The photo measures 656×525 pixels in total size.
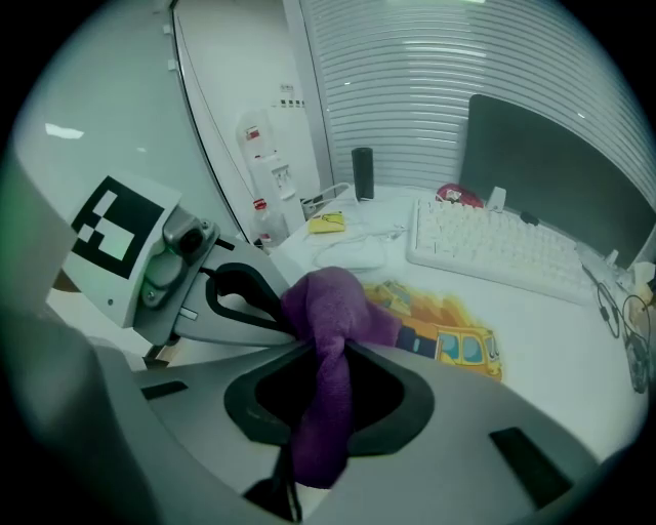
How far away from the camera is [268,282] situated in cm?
13.8

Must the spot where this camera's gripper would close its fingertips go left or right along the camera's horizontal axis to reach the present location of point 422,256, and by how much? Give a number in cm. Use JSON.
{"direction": "right", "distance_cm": 12.5}

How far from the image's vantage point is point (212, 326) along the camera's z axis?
0.095 meters

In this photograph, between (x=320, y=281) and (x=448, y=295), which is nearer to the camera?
(x=320, y=281)

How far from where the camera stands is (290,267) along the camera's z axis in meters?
0.232

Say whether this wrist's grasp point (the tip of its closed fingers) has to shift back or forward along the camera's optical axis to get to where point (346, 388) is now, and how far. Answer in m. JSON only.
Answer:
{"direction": "back", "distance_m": 0.020}

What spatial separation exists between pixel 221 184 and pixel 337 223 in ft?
3.975

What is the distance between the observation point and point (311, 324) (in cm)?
11.2

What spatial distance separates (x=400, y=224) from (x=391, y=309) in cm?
17.7

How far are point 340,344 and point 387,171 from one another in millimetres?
478

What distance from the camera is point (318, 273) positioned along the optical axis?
5.54 inches

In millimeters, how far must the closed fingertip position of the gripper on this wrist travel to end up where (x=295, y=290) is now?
47

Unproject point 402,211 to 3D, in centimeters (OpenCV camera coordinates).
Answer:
(15.4, -11.0, 29.8)

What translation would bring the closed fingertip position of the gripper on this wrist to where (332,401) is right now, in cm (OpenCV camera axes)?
(1.0, 4.2, -2.0)

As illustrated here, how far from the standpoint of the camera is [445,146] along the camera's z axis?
0.279 metres

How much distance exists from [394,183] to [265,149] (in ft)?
4.293

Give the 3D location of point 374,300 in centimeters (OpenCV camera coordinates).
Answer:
(5.2, 4.1, 16.8)

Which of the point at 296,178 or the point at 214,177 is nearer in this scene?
the point at 214,177

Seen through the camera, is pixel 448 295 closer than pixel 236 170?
Yes

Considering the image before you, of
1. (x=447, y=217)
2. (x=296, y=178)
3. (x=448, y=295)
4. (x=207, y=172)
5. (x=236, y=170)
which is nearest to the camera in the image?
(x=448, y=295)

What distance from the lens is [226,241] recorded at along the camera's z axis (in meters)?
0.126

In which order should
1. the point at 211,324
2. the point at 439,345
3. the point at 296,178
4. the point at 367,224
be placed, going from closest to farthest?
the point at 211,324 → the point at 439,345 → the point at 367,224 → the point at 296,178

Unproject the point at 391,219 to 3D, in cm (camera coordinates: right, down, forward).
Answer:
(12.0, -8.6, 28.2)

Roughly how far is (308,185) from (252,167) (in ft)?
2.305

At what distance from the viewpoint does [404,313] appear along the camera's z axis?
0.495 ft

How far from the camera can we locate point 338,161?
0.450m

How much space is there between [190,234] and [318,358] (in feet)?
0.409
